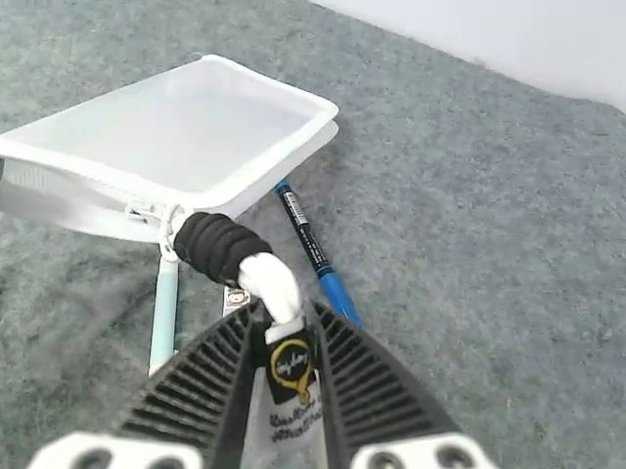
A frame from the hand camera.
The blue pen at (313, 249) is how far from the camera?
It's 29.1 centimetres away.
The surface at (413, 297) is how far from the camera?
It's 29.0 centimetres away.
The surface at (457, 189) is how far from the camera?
It's 34.5 centimetres away.
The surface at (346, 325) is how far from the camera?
It's 11.3 centimetres away.
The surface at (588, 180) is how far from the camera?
It's 36.6 centimetres away.
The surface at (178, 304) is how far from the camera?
It's 27.0 centimetres away.
